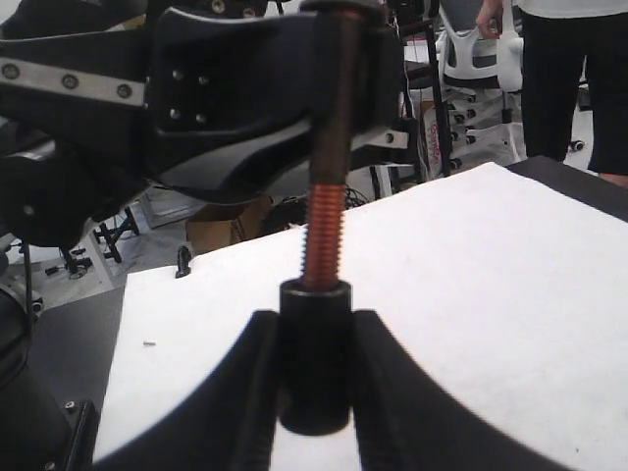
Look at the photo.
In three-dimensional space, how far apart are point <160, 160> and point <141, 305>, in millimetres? approx 535 millimetres
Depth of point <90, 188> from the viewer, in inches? That's 7.9 inches.
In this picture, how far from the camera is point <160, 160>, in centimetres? It's roughly 14.7 centimetres from the lens.
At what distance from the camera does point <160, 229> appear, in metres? That's 2.803 metres.
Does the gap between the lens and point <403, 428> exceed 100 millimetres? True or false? False
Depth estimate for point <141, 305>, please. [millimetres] Depth: 632 millimetres.
